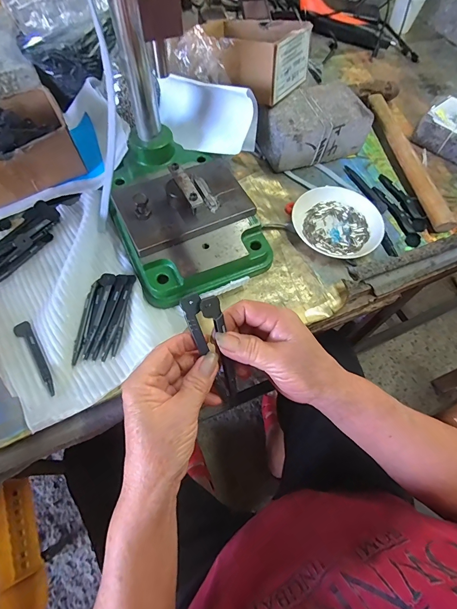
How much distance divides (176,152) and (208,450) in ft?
2.135

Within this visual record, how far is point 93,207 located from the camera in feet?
1.389

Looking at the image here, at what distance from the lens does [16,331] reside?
1.161 ft

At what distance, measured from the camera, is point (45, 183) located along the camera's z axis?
1.412 feet

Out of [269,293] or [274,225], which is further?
[274,225]

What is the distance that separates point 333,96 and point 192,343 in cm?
44.3

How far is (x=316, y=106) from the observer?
46.7 centimetres

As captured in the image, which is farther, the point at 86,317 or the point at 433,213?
the point at 433,213

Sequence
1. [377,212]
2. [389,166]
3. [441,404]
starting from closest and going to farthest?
1. [377,212]
2. [389,166]
3. [441,404]

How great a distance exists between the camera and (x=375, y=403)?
267mm

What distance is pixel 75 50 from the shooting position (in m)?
0.450

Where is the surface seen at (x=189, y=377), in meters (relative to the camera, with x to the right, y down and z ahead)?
(-0.030, 0.057, 0.253)

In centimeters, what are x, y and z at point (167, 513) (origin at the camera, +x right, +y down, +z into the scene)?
(-4.3, 14.7, 22.8)

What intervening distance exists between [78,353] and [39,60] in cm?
41.8

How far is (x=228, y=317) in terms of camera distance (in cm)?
26.8

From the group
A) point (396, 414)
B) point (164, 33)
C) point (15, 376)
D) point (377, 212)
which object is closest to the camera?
point (164, 33)

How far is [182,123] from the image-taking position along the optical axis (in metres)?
0.472

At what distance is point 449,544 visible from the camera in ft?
0.726

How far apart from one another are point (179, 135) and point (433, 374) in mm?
879

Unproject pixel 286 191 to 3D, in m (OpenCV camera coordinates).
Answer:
(0.084, -0.165, 0.471)

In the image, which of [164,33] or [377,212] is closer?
[164,33]

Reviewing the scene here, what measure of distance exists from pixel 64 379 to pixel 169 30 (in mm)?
316

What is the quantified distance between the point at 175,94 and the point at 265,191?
18.5cm
